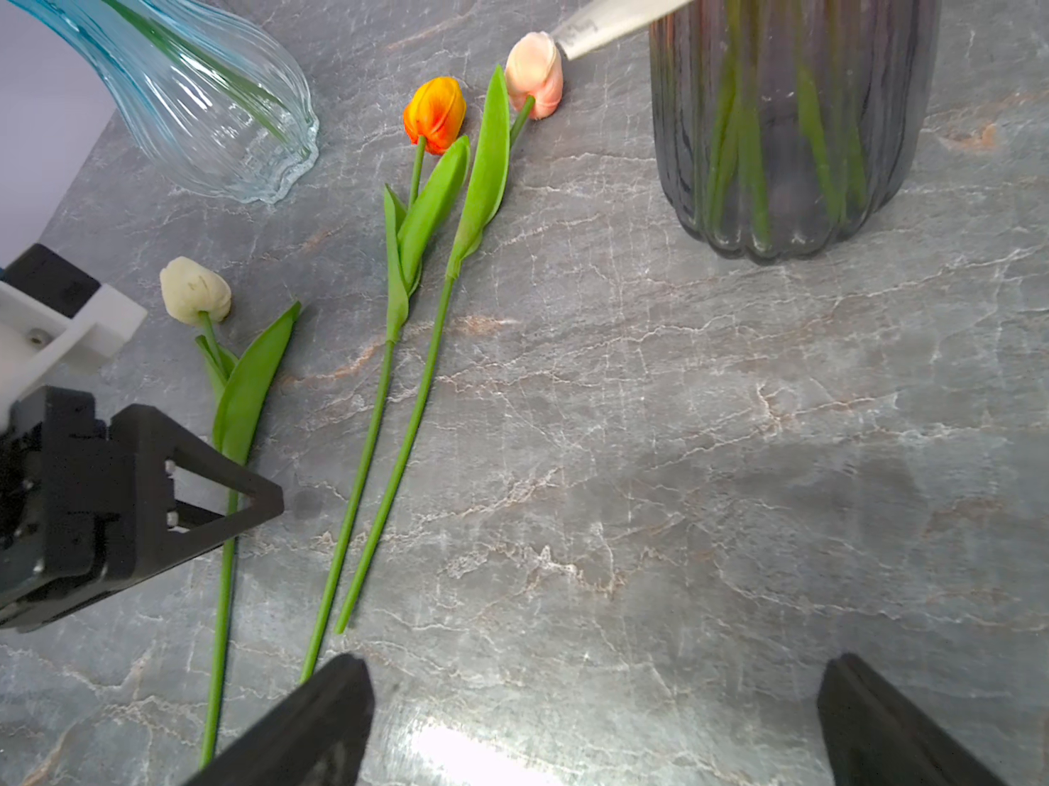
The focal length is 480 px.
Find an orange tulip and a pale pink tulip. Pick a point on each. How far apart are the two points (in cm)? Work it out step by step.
Orange tulip: pixel (433, 116), depth ≈ 29.2 cm
Pale pink tulip: pixel (532, 63), depth ≈ 27.3 cm
Gap across the image ≈ 6.6 cm
Depth gap = 29.2 − 27.3 = 1.9 cm
Total distance = √(gap across the image² + depth gap²) = √(6.6² + 1.9²) = 6.9 cm
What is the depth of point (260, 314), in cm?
32.8
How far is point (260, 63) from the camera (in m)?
0.320
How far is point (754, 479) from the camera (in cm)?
19.0
